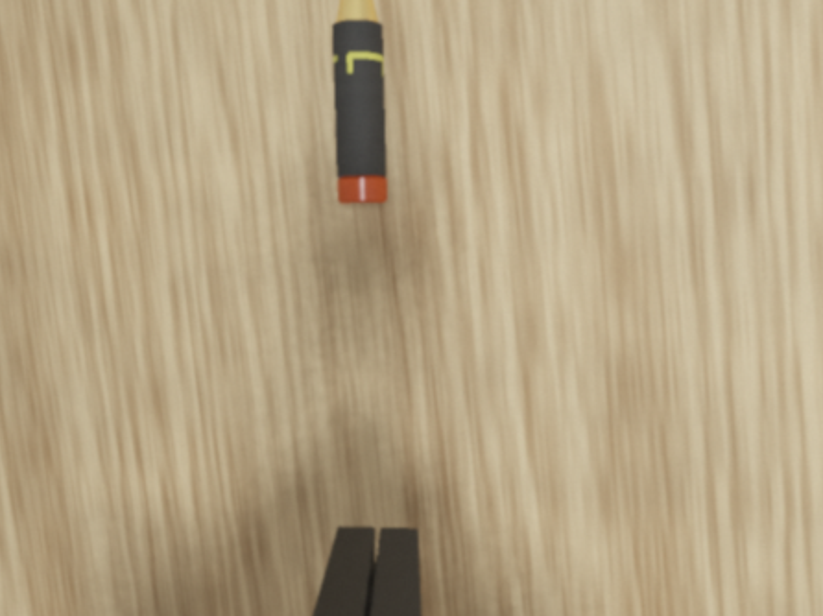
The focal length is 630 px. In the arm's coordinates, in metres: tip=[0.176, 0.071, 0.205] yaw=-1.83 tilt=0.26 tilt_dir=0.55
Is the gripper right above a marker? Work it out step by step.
Marker: pixel (358, 87)
Spot straight below the gripper: (462, 393)
Gap right in the picture ~ -0.036 m
Gap up in the picture ~ 0.112 m
Picture right, in the arm's axes = (cos(yaw), sin(yaw)) = (cos(-1.83), sin(-1.83)) = (-0.256, -0.967)
Picture up, in the arm's axes = (-sin(yaw), cos(yaw)) = (0.967, -0.256)
Move = gap right * picture right + gap up * picture up = -0.036 * (-0.256, -0.967) + 0.112 * (0.967, -0.256) = (0.118, 0.006) m
Goal = tip + move = (0.176, 0.071) + (0.118, 0.006) = (0.294, 0.077) m
Distance to move = sqrt(0.118**2 + 0.006**2) = 0.118 m
Lined up (within 0.02 m)? 0.118 >= 0.02, so no
